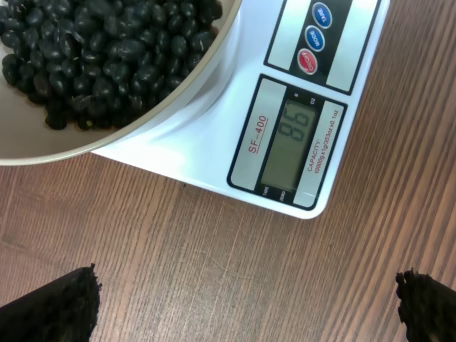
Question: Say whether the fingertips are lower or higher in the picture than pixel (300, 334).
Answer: Higher.

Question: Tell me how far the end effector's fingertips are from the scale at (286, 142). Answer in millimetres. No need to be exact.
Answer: ~110 millimetres.

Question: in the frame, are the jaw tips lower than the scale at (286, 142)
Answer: Yes.

